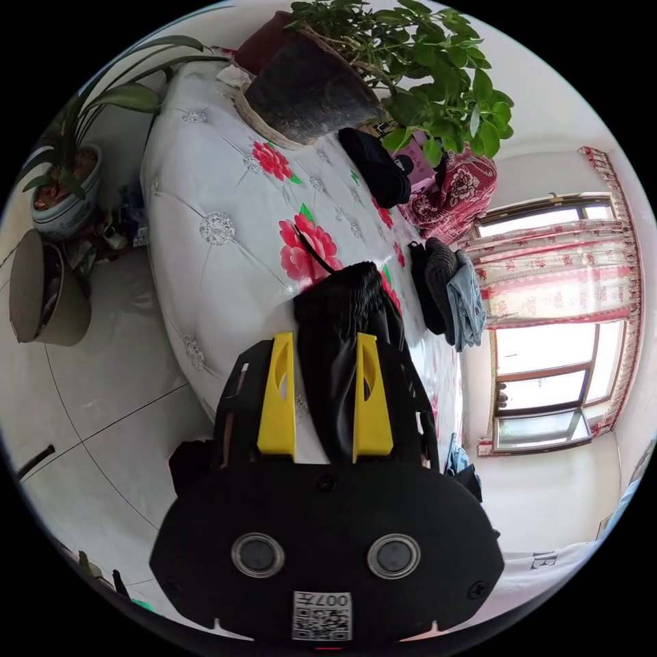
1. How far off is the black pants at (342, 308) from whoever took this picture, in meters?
~0.189 m
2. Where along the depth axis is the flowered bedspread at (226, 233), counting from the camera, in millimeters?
~155 mm
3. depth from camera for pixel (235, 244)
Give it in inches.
~6.4 in
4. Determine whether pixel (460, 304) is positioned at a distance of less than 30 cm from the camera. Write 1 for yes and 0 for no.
0
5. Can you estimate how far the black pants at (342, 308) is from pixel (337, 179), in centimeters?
~34.9 cm
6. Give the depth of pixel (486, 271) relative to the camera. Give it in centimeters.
~144.9 cm
